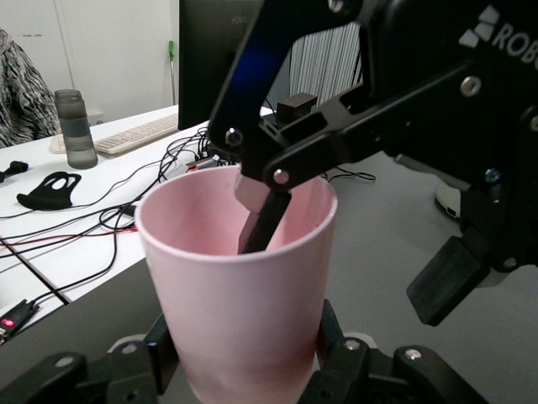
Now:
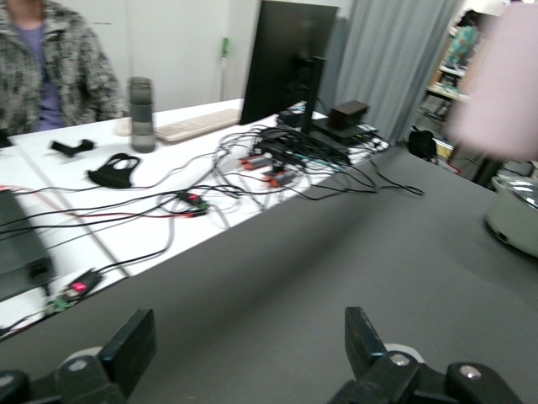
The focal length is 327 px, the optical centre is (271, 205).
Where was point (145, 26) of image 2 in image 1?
[82, 35]
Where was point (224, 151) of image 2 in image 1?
[171, 157]
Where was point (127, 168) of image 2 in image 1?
[66, 187]
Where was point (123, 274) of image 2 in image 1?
[61, 301]
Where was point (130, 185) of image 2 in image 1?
[70, 205]
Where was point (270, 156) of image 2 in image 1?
[217, 157]
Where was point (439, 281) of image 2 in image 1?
[392, 263]
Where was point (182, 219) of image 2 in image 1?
[127, 233]
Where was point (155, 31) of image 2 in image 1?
[93, 40]
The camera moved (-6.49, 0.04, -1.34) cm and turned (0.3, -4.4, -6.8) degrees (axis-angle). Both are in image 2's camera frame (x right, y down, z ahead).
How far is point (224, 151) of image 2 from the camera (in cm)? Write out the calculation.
Match in image 1: (171, 157)
Lens distortion: small
With the camera's turn undone = (171, 157) rotated by (-0.3, 4.4, 6.8) degrees = (204, 150)
Parallax in x = 204 - 224 = -20 px
Pixels from centre = 204 - 271 = -67 px
Depth = (focal length × move right - pixels from centre × move ahead) / parallax = (327 × (-6.49) - (-67) × (-1.34)) / (-20) = (-2122.23 - 89.78) / (-20) = -2212.01 / (-20) = 110.6 cm
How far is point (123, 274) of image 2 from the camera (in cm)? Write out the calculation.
Match in image 1: (61, 301)
Lens distortion: small
With the camera's turn undone = (61, 301) rotated by (-0.3, 4.4, 6.8) degrees = (85, 275)
Parallax in x = 85 - 123 = -38 px
Pixels from centre = 85 - 271 = -186 px
Depth = (focal length × move right - pixels from centre × move ahead) / parallax = (327 × (-6.49) - (-186) × (-1.34)) / (-38) = (-2122.23 - 249.24) / (-38) = -2371.47 / (-38) = 62.4 cm
